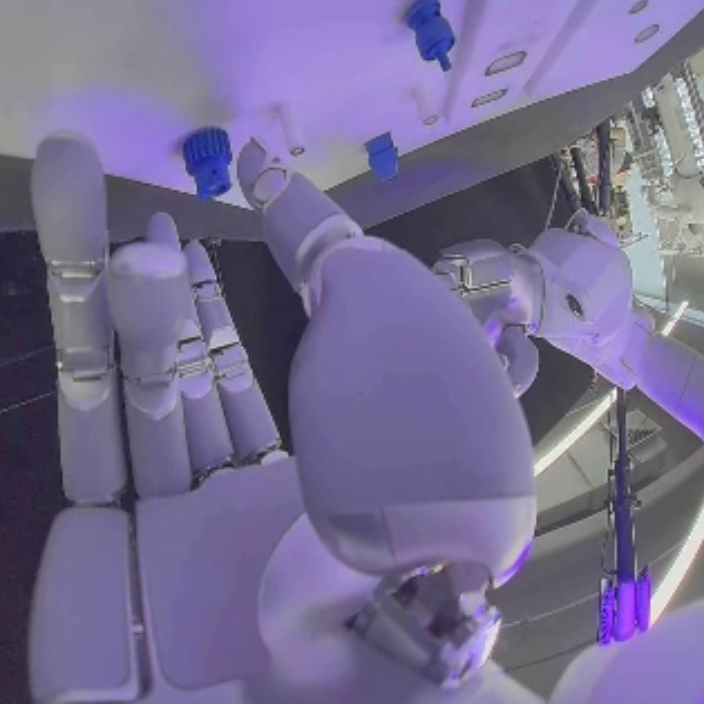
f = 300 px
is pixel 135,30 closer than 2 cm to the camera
nope

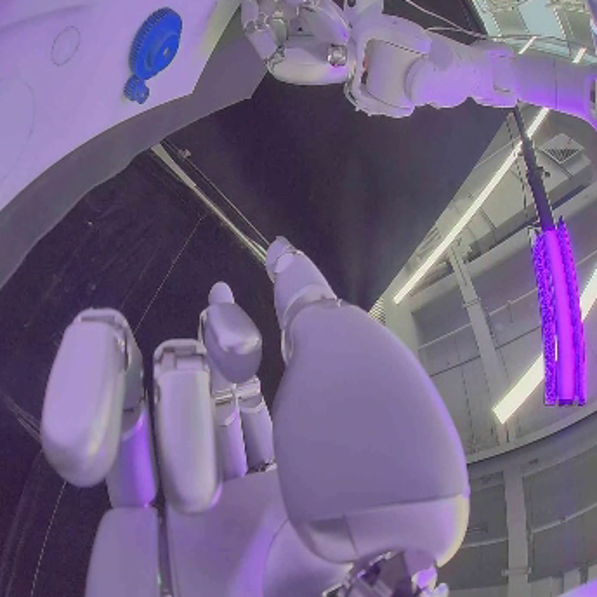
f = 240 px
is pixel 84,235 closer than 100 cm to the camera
yep

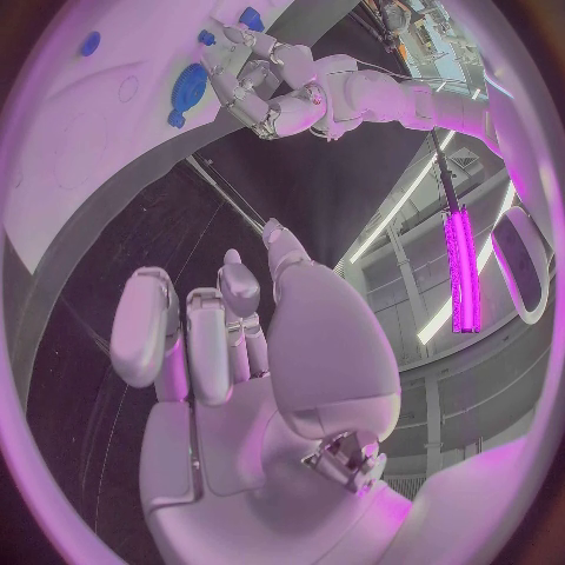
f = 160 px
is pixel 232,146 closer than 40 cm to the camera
nope

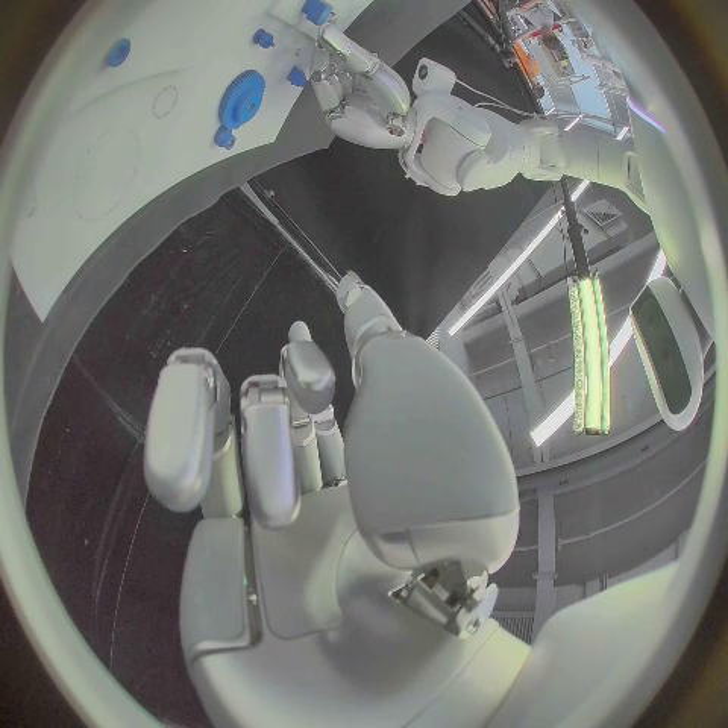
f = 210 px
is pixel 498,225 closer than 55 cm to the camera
nope

